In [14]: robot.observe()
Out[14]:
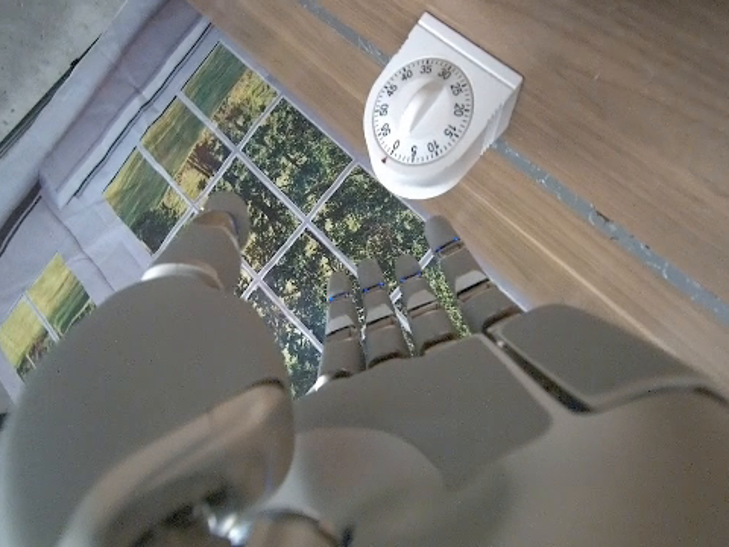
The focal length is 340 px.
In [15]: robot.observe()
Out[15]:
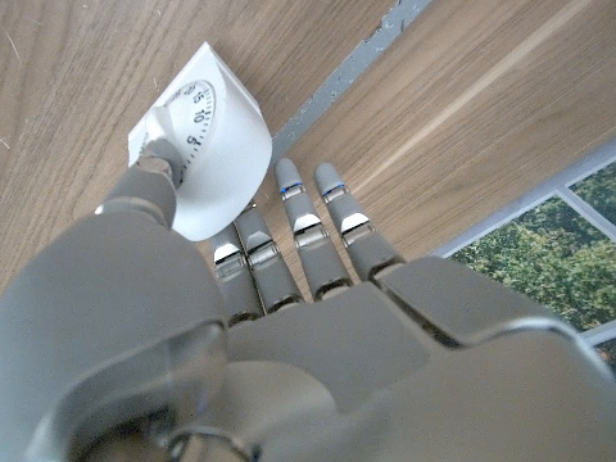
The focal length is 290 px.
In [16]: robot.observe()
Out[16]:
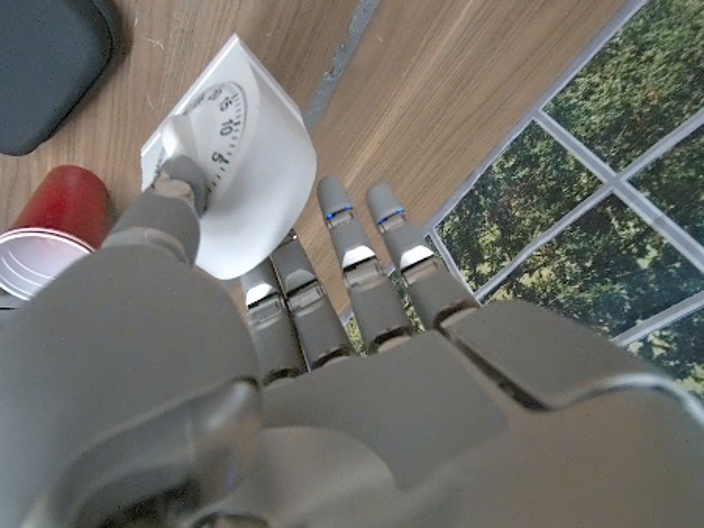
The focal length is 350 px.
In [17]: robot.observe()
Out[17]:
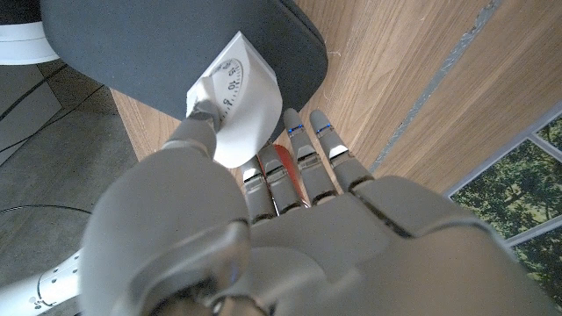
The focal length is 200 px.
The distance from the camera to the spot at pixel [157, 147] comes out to 35 centimetres.
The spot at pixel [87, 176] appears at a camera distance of 104 centimetres.
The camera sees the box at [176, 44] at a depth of 18 centimetres.
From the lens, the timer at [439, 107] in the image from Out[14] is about 22 centimetres away.
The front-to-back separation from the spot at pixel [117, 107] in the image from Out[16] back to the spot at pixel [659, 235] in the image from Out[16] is 6 centimetres.
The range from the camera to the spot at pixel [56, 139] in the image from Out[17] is 114 centimetres.
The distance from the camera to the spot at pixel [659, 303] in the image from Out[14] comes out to 26 centimetres.
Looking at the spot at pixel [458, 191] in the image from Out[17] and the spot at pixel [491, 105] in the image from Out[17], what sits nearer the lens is the spot at pixel [491, 105] in the image from Out[17].
